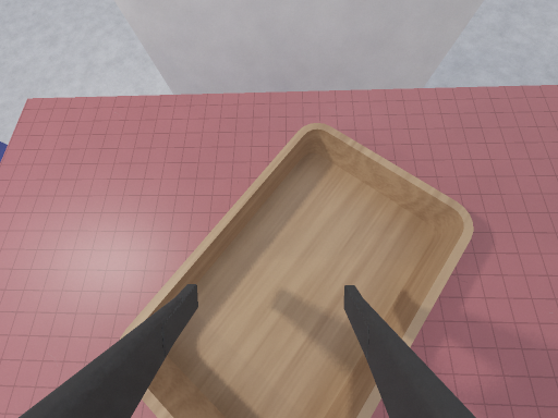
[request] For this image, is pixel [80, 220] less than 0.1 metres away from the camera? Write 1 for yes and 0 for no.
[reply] 0
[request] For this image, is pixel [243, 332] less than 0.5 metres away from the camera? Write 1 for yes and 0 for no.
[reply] 1
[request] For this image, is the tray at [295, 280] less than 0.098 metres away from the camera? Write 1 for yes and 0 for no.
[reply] 0
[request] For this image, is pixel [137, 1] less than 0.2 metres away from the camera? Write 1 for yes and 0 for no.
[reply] 0
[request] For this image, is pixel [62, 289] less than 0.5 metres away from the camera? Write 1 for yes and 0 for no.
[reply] 1
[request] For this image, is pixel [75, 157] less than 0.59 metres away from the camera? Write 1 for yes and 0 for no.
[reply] 1
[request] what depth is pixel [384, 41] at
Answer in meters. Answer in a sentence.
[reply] The scene depth at pixel [384, 41] is 0.504 metres.
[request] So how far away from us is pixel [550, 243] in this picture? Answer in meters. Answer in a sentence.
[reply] The depth of pixel [550, 243] is 0.202 metres.
